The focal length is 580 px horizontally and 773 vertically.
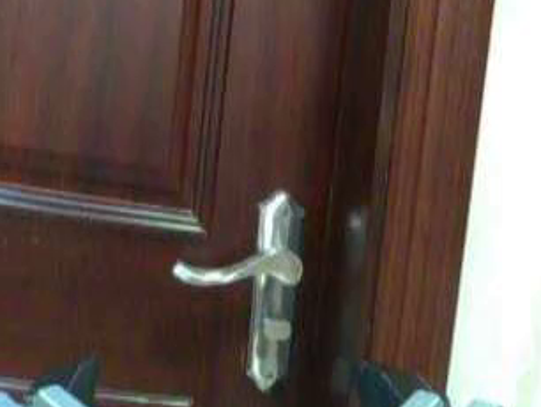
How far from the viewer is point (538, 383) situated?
0.542m

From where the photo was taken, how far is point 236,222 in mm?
563

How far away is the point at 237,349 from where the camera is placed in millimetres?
573

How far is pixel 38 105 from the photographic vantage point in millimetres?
512

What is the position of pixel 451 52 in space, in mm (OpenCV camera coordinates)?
(142, -90, 474)

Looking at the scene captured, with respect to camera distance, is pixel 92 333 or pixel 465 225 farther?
pixel 92 333

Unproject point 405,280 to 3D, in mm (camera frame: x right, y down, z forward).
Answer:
(107, 46, 482)

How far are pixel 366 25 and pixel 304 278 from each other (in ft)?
0.616

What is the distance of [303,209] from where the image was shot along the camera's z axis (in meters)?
0.570

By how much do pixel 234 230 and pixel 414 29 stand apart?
0.214m

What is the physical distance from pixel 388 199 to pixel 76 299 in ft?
0.957

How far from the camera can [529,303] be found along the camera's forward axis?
21.00 inches

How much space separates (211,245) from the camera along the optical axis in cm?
55.9

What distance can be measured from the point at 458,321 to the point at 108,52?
36.0cm

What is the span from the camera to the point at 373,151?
1.624ft

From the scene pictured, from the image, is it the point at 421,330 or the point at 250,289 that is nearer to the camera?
the point at 421,330

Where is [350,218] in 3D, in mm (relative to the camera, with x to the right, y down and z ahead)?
(70, 10, 525)

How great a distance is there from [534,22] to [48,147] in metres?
0.434

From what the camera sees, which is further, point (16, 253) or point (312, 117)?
point (312, 117)

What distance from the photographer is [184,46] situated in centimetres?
53.9

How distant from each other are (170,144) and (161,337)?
0.141 meters
